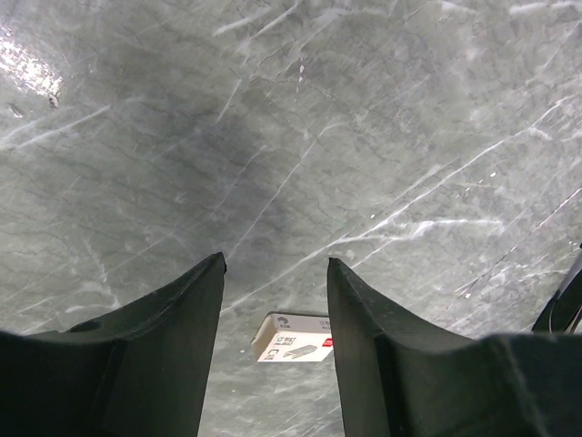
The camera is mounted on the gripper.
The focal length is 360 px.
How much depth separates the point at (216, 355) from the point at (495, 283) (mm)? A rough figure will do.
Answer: about 92 mm
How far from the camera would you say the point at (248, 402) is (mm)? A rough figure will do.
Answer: about 280 mm
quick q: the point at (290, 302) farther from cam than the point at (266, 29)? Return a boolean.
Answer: true
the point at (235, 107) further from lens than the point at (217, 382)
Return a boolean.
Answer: false
